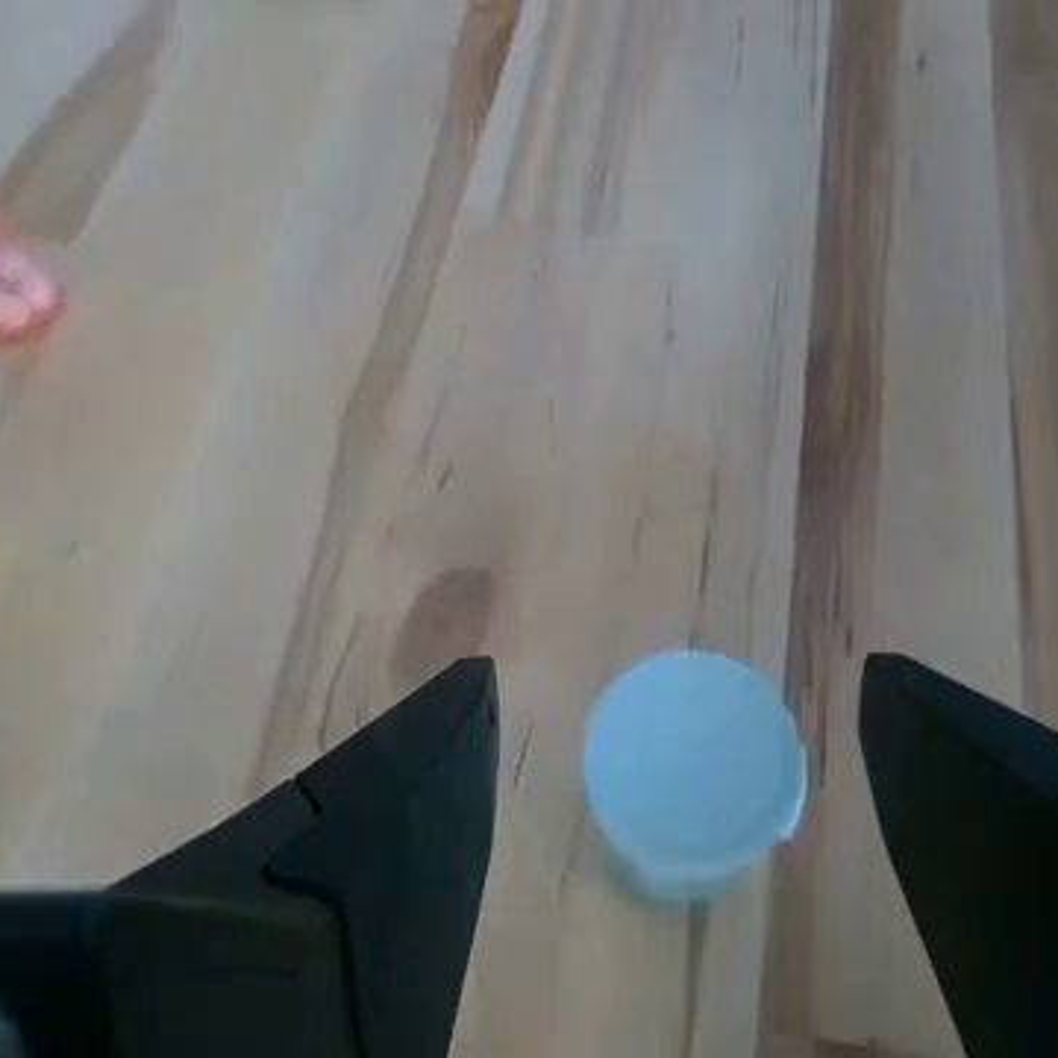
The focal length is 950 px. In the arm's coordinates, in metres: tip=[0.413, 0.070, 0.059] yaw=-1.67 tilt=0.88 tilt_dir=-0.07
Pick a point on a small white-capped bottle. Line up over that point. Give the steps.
Small white-capped bottle: at (692, 771)
Spot straight below the gripper: (692, 714)
Offset right in the image ≈ 0.000 m
Offset up in the image ≈ -0.007 m
Image right, in the arm's axes = (cos(yaw), sin(yaw)) = (cos(-1.67), sin(-1.67)) = (-0.099, -0.995)
Image up, in the arm's axes = (-sin(yaw), cos(yaw)) = (0.995, -0.099)
Move = offset right * image right + offset up * image up = 0.000 * (-0.099, -0.995) + (-0.007) * (0.995, -0.099) = (-0.007, 0.001) m
Target = tip + move = (0.413, 0.070) + (-0.007, 0.001) = (0.406, 0.071) m
Length of the move = sqrt((-0.007)^2 + 0.001^2) = 0.007 m
Lined up already (within 0.02 m)? 0.007 < 0.02, so yes
